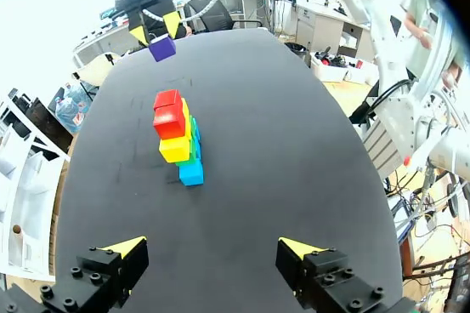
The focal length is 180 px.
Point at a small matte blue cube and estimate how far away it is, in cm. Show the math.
Position in the image: (190, 174)
Edge pixels: (180, 175), (202, 171)
Apparent span = sqrt((202 - 180)^2 + (175 - 171)^2) = 22 px
Real span: about 3.3 cm
Distance from the camera = focal length * real span / apparent span = 180 * 3.3 / 22 = 27.0 cm
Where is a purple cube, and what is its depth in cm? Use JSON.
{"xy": [162, 47], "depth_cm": 18.8}
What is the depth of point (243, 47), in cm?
48.1
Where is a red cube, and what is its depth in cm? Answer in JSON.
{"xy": [170, 123], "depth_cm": 19.1}
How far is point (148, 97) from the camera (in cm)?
41.1
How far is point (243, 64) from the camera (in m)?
0.425
